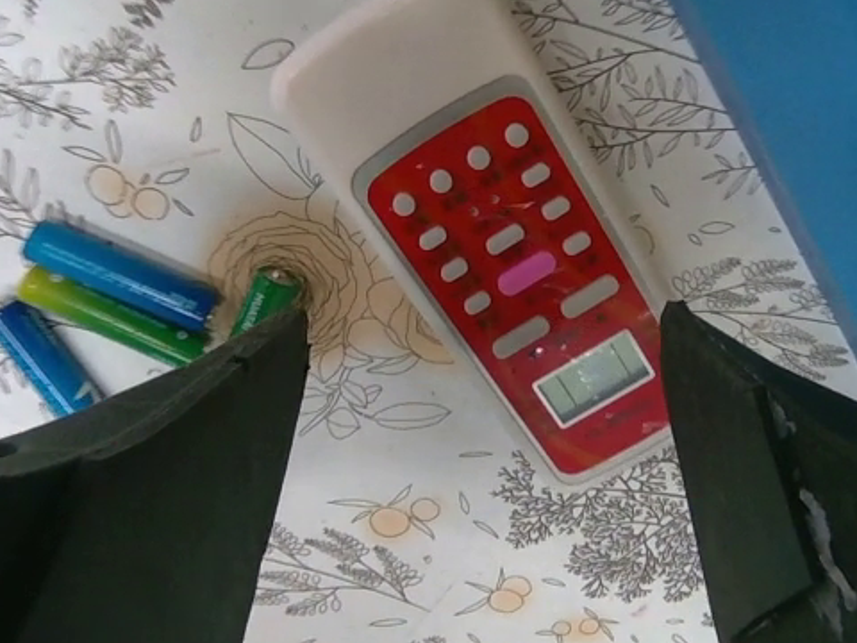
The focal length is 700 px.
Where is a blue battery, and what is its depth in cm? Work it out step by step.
Position in the image: (66, 252)
Endpoints: (31, 235), (209, 312)
Apparent size = √((209 - 31)² + (312 - 235)²) = 194 px
Actual size ≈ 4.3 cm
Distance = focal length · actual size / apparent size = 700 · 4.3 / 194 = 15.5 cm
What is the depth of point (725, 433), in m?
0.11
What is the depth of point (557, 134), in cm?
15.4
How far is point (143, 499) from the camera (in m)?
0.08
